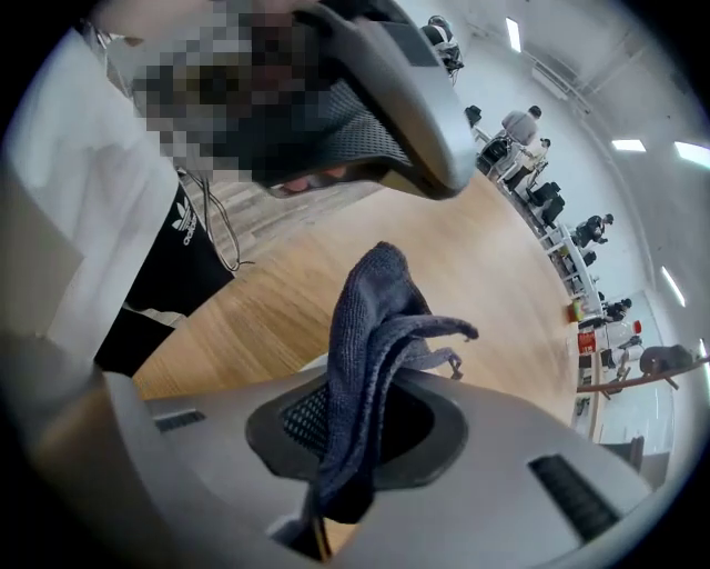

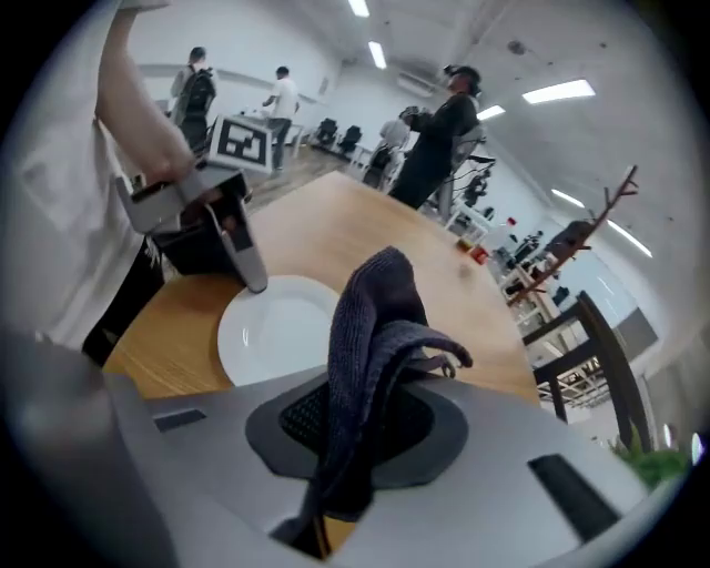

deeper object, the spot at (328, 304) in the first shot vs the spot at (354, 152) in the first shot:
The spot at (328, 304) in the first shot
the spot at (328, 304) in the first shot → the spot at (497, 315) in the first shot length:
0.230m
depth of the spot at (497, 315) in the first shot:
0.196m
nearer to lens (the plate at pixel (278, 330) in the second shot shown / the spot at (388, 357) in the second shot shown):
The spot at (388, 357) in the second shot shown
